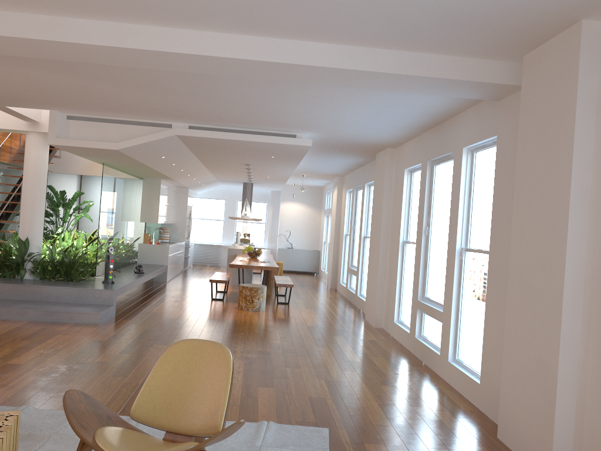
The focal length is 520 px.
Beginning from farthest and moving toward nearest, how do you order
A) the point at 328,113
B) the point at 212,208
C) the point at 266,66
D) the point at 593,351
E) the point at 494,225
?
the point at 212,208
the point at 328,113
the point at 494,225
the point at 266,66
the point at 593,351

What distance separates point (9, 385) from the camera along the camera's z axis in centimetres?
418

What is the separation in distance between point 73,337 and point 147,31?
3.74 meters

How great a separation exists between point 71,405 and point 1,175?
9.17 m

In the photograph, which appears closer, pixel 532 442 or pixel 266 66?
pixel 532 442

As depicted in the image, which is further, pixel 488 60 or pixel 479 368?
pixel 479 368

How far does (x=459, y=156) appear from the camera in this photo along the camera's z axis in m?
5.26

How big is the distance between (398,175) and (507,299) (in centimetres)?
396

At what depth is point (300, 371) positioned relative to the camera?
5183 millimetres

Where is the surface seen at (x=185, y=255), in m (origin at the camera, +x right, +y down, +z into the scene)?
(-3.17, 0.83, 14.32)

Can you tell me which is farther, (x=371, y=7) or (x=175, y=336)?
(x=175, y=336)

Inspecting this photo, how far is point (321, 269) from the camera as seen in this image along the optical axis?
15376mm

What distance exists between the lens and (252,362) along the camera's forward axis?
5.40m

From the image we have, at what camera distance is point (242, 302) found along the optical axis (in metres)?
8.53

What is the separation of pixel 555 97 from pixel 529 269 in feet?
3.76

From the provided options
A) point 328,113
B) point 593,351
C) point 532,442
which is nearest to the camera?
point 593,351

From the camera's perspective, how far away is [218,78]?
4.65 metres

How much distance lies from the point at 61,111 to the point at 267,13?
446cm

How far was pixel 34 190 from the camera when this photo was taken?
25.6ft

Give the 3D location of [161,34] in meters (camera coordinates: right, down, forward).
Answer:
(-1.00, -1.37, 3.74)

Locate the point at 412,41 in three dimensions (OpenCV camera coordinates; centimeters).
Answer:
(79, -130, 368)

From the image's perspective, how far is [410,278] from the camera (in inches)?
271

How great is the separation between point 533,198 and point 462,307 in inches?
73.1
